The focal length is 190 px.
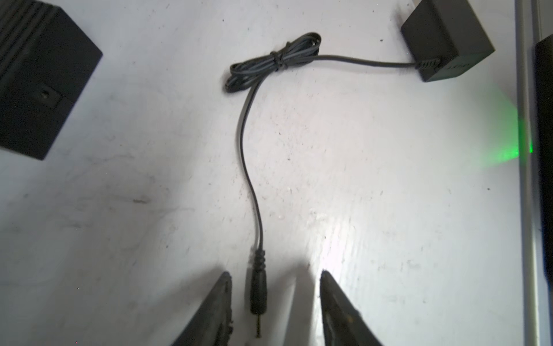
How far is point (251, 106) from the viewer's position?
122 millimetres

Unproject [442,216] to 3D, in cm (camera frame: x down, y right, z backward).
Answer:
(2.8, 10.6, -12.3)

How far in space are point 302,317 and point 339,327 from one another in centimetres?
3.6

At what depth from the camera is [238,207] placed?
107 mm

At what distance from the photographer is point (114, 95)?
112 mm

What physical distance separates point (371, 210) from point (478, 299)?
77mm

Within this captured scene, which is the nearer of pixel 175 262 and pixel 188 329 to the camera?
pixel 188 329

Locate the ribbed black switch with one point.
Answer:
[38, 75]

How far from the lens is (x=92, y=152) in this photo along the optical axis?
0.339ft

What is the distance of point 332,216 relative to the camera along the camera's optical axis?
0.113 m

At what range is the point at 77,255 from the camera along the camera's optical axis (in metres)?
0.092

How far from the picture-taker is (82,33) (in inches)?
4.05

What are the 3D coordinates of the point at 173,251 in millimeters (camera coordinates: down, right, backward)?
(39, -51, -98)

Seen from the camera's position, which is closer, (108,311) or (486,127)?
(108,311)

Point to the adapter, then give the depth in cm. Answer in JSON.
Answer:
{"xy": [446, 42], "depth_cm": 12.9}

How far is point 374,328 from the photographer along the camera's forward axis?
4.01 inches

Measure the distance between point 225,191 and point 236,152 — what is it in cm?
2.2

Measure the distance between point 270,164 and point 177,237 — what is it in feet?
0.199

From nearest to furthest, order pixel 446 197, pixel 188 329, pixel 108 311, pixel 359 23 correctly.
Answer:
pixel 188 329 → pixel 108 311 → pixel 446 197 → pixel 359 23
